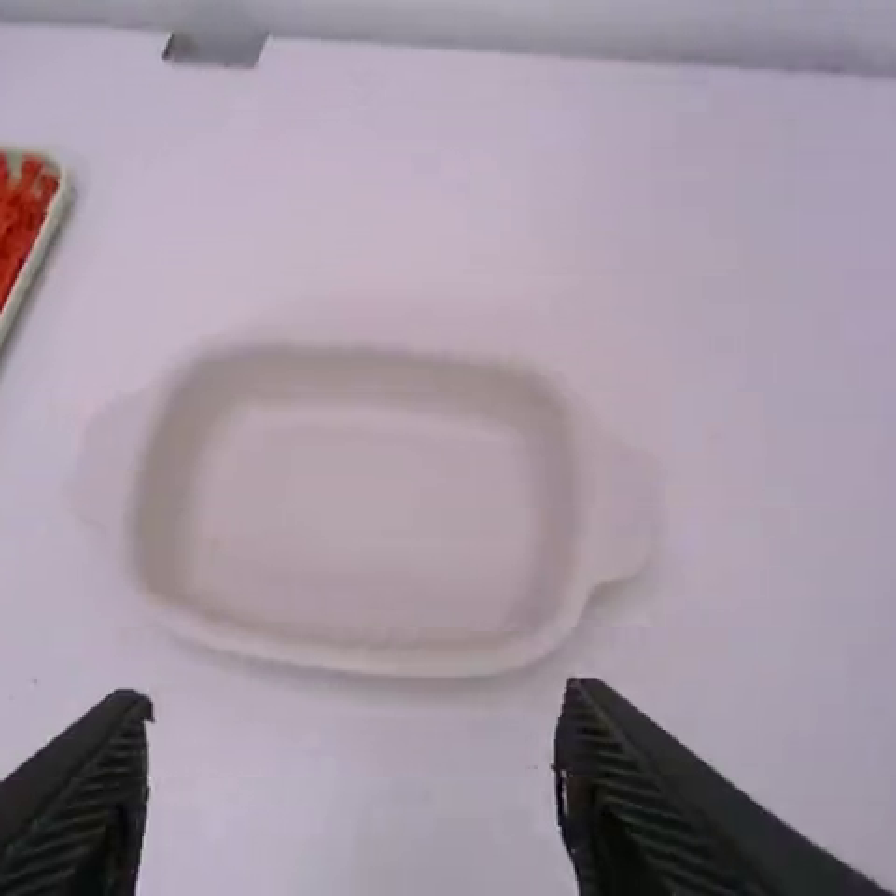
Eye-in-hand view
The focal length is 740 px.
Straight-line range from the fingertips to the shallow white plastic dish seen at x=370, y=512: 24 cm.
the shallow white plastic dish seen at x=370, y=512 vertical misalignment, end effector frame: Down: 10 cm.
